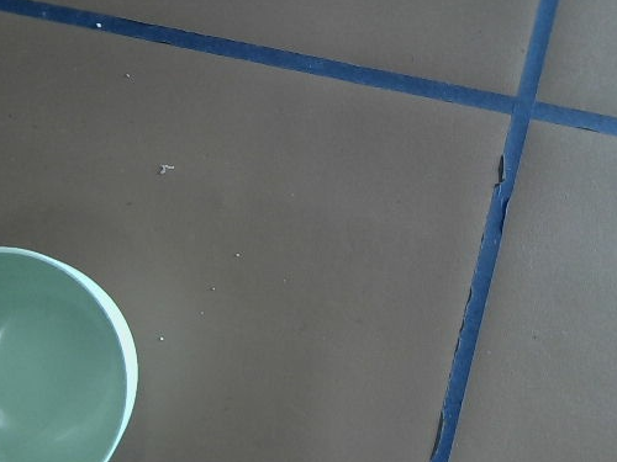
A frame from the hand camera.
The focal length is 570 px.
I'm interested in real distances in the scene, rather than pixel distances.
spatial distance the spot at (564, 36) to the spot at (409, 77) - 8.9 centimeters
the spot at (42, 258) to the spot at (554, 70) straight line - 29.3 centimeters
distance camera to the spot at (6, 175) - 34.3 centimeters
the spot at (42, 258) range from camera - 28.7 centimeters
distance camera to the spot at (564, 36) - 32.3 centimeters
